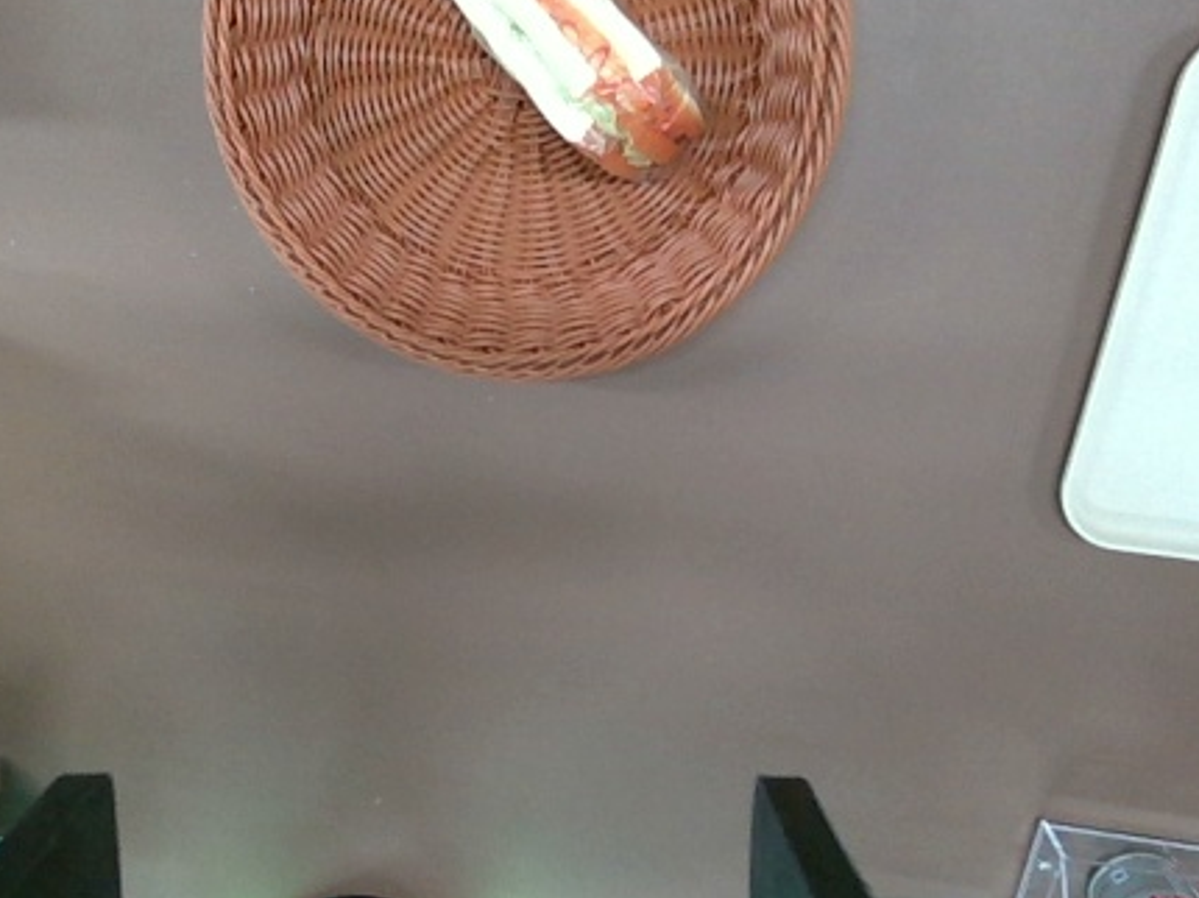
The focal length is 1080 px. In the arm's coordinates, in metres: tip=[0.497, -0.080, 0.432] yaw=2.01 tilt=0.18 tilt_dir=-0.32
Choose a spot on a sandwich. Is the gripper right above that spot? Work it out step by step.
Sandwich: at (567, 29)
Going straight down, the gripper lands at: (592, 323)
Error right in the image ≈ -0.007 m
Error up in the image ≈ 0.131 m
Image right, in the arm's axes = (cos(yaw), sin(yaw)) = (cos(2.01), sin(2.01)) = (-0.425, 0.905)
Image up, in the arm's axes = (-sin(yaw), cos(yaw)) = (-0.905, -0.425)
Move = error right × image right + error up × image up = -0.007 × (-0.425, 0.905) + 0.131 × (-0.905, -0.425) = (-0.116, -0.062) m
Target = tip + move = (0.497, -0.080) + (-0.116, -0.062) = (0.381, -0.142) m
Distance to move = √((-0.116)² + (-0.062)²) = 0.132 m
Lined up (within 0.02 m)? 0.132 ≥ 0.02, so no
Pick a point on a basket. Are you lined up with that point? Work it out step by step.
Basket: at (349, 182)
Going straight down, the gripper lands at: (592, 323)
Error right in the image ≈ -0.126 m
Error up in the image ≈ 0.066 m
Image right, in the arm's axes = (cos(yaw), sin(yaw)) = (cos(2.01), sin(2.01)) = (-0.425, 0.905)
Image up, in the arm's axes = (-sin(yaw), cos(yaw)) = (-0.905, -0.425)
Move = error right × image right + error up × image up = -0.126 × (-0.425, 0.905) + 0.066 × (-0.905, -0.425) = (-0.006, -0.142) m
Target = tip + move = (0.497, -0.080) + (-0.006, -0.142) = (0.491, -0.222) m
Distance to move = √((-0.006)² + (-0.142)²) = 0.142 m
Lined up (within 0.02 m)? 0.142 ≥ 0.02, so no
